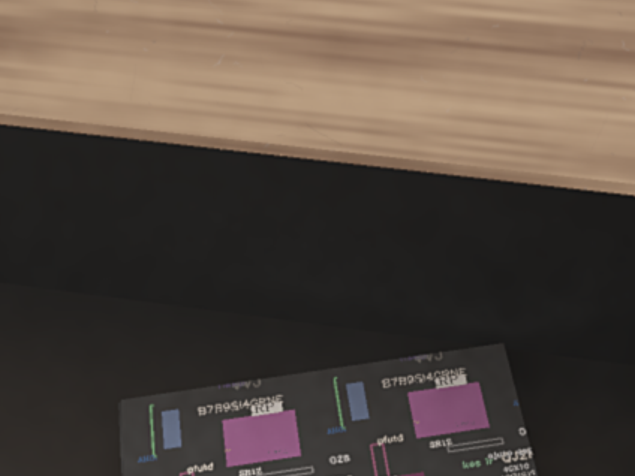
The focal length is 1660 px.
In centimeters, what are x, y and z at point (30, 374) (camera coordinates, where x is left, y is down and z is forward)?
(9.1, 4.3, 52.9)

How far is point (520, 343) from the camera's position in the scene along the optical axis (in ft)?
1.697

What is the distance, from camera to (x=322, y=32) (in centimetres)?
33.0

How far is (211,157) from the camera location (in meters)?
0.487

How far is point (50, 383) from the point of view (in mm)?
526

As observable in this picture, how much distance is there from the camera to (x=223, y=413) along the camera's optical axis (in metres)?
0.501

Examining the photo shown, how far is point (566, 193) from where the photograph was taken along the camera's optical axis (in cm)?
46.4

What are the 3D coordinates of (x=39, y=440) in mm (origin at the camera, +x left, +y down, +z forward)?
(85, 62, 511)

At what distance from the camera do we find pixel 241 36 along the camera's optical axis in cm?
33.7

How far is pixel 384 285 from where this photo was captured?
0.512 metres

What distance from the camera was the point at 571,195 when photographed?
46.4 centimetres

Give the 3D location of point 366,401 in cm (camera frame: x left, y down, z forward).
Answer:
(-1.5, 4.9, 49.9)
